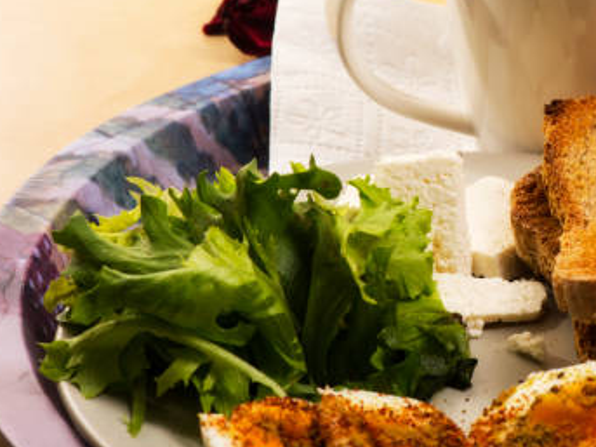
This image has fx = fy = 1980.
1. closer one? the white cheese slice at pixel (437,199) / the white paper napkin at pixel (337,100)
Looks like the white cheese slice.
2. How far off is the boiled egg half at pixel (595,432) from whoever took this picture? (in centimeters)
38.8 centimetres or so.
